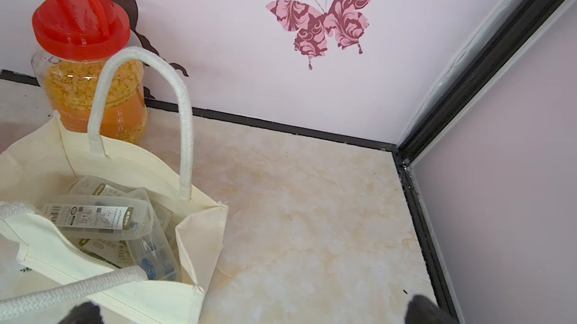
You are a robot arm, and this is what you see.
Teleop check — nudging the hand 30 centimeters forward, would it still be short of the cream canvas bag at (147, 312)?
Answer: No
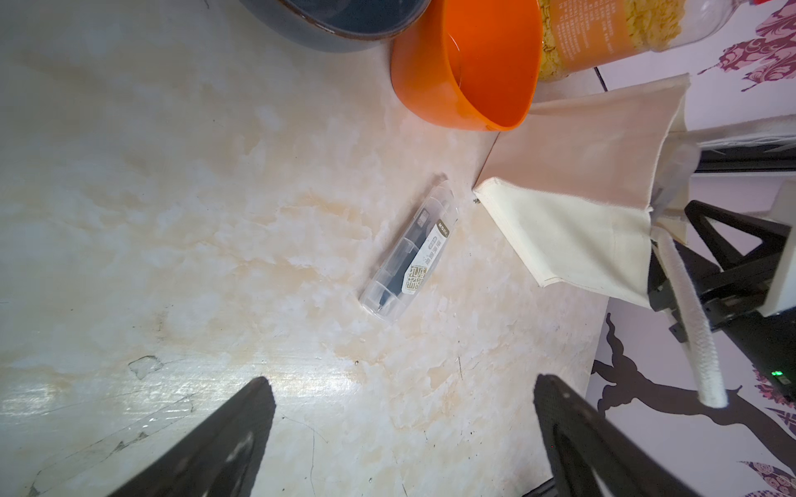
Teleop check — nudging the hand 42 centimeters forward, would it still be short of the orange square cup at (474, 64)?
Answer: No
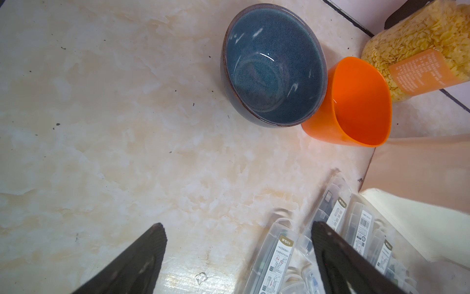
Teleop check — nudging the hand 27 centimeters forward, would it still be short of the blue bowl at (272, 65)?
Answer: No
